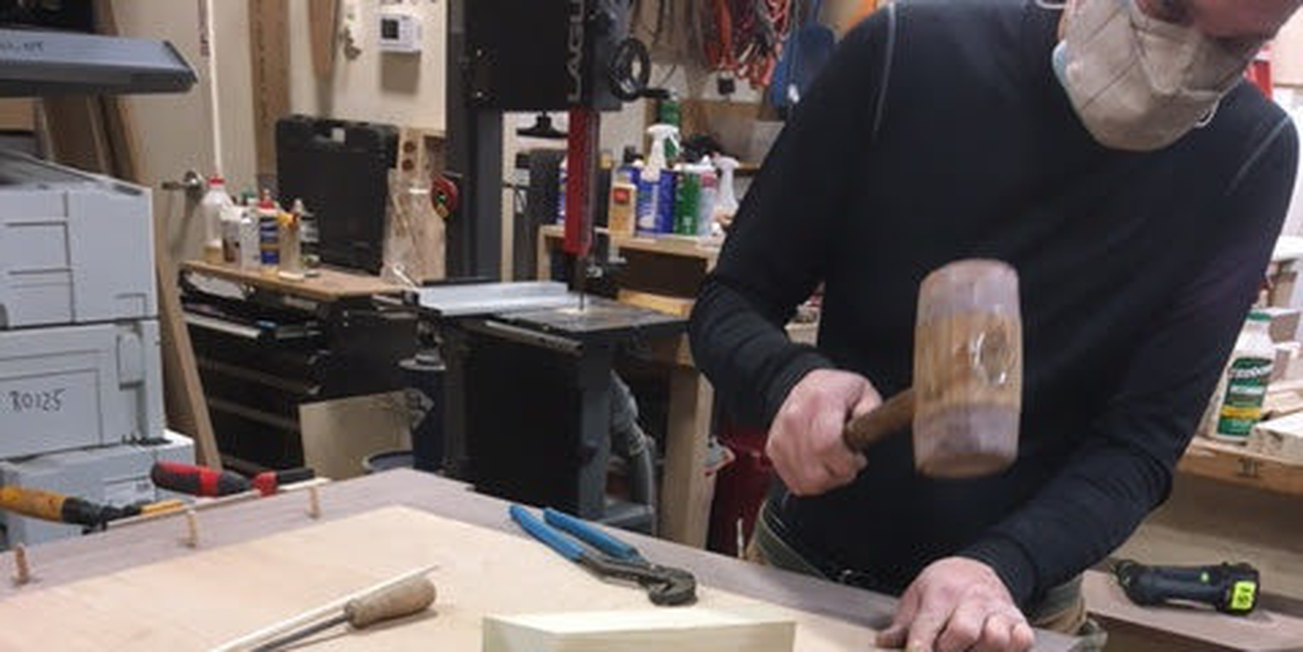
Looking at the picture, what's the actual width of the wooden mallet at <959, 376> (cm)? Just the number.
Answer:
7.7
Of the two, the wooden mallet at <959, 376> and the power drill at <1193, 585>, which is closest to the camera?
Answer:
wooden mallet
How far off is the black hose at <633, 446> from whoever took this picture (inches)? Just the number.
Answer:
95.9
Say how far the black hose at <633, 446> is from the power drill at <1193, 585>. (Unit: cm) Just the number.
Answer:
79.6
